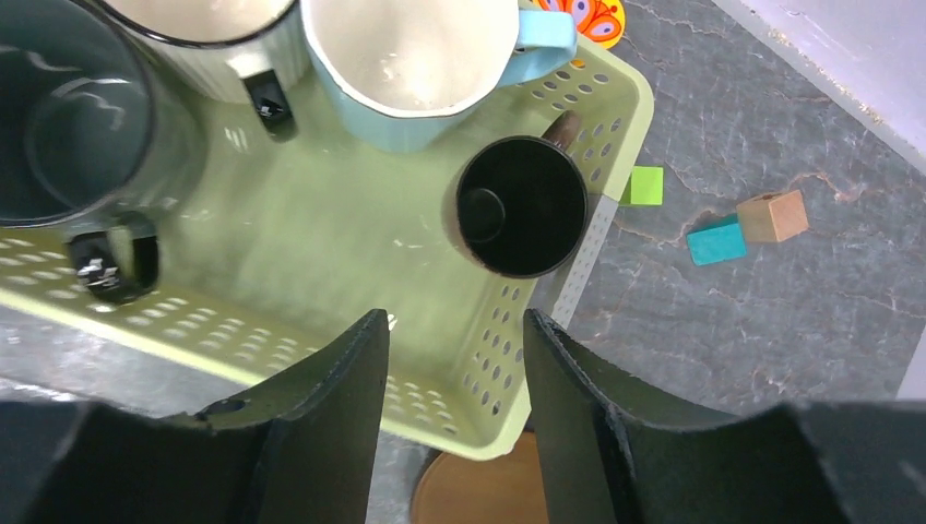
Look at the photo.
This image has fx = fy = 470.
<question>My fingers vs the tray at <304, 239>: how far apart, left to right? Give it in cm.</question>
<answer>left 9 cm</answer>
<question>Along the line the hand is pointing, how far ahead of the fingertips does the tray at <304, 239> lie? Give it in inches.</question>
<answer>4 in</answer>
